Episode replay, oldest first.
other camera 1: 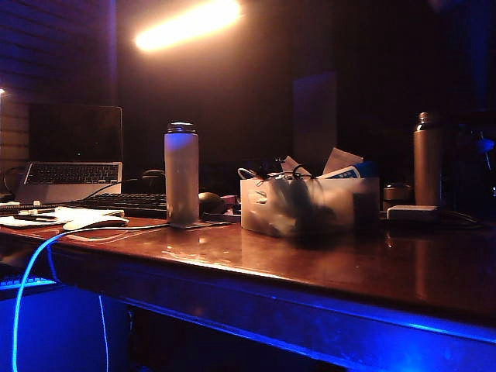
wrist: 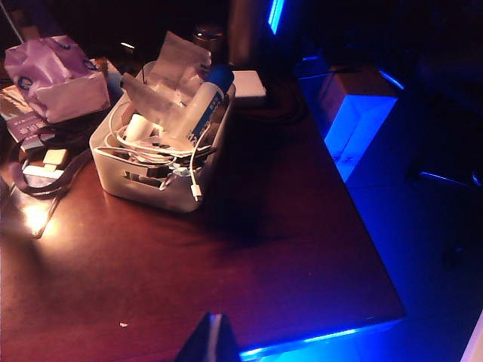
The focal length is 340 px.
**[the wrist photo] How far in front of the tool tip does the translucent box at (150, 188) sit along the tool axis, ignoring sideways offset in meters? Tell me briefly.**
About 0.328 m along the axis.

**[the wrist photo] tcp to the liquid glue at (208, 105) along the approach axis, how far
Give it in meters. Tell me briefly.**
Roughly 0.431 m.

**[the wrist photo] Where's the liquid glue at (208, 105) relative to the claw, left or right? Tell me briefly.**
It's left for the liquid glue at (208, 105).

